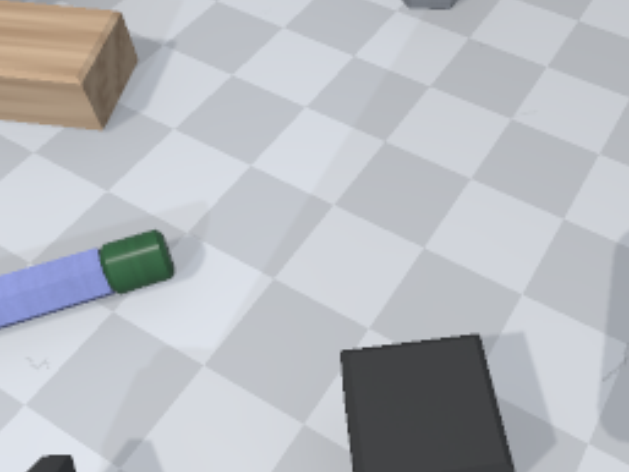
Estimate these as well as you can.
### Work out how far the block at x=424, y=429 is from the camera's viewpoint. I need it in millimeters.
87 mm

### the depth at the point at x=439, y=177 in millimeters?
143 mm

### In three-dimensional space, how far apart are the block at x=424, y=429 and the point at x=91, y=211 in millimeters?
89 mm

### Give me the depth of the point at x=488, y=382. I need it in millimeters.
91 mm

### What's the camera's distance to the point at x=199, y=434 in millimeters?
112 mm

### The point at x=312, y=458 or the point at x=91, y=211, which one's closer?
the point at x=312, y=458

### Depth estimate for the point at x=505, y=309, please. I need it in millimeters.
122 mm

